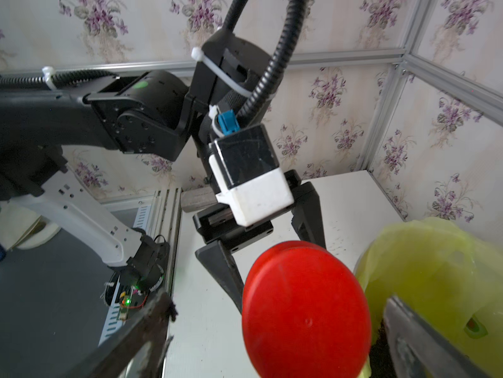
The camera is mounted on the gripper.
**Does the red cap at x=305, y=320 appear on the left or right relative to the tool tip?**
right

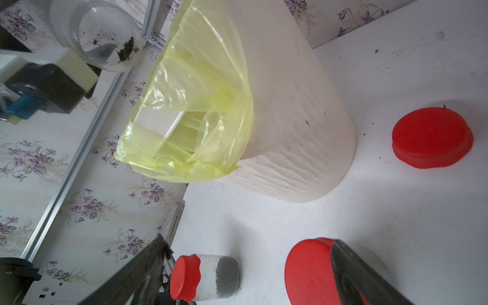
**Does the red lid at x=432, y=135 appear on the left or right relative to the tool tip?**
right

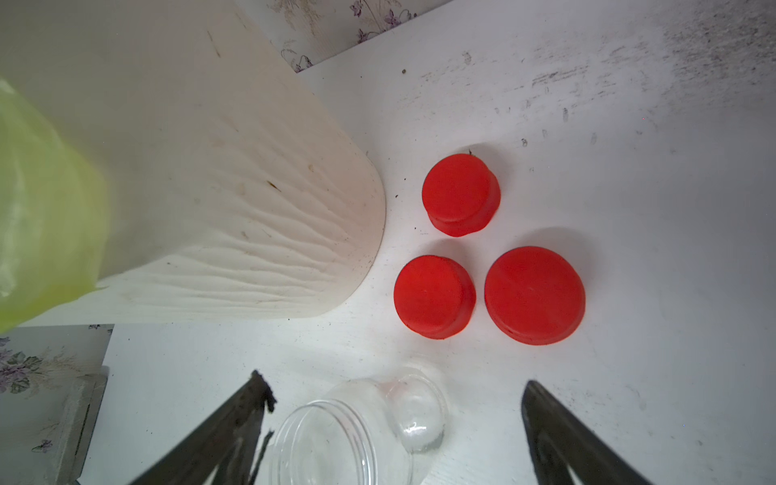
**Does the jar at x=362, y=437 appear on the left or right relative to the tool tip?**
left

